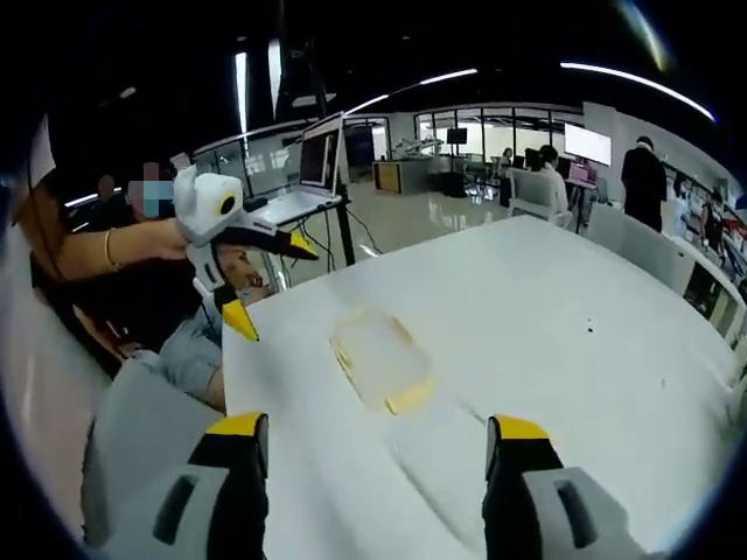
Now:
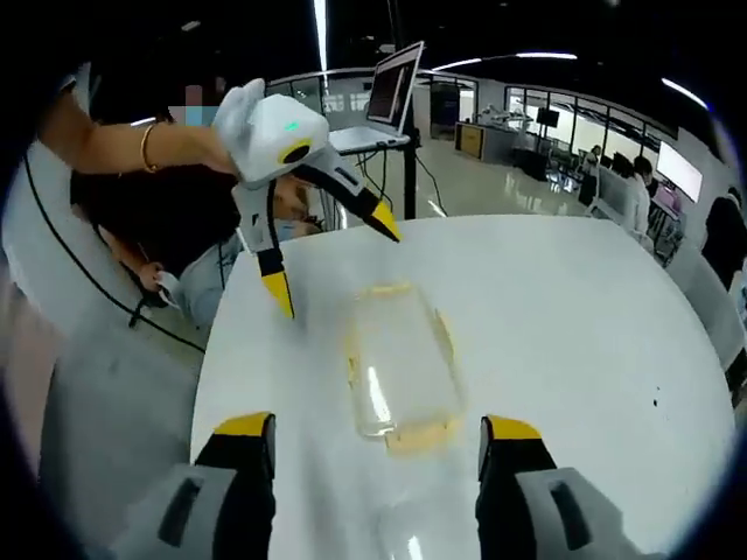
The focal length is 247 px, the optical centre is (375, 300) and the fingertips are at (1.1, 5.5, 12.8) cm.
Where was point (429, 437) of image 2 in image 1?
[411, 397]
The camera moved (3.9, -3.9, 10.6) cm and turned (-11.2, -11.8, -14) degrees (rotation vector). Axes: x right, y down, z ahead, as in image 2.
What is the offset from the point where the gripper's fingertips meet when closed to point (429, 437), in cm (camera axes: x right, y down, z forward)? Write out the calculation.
Match in image 1: (411, 397)
Lens distortion: too large to triangulate
Depth ≈ 19.1 cm
Right of the camera ≈ 4.8 cm
Down from the camera ≈ 12.2 cm
From the fingertips = (right, down, depth) − fingertips = (4.8, 12.2, 19.1) − (1.1, 5.5, 12.8) = (3.7, 6.7, 6.3) cm
Is that point where the fingertips would close? no
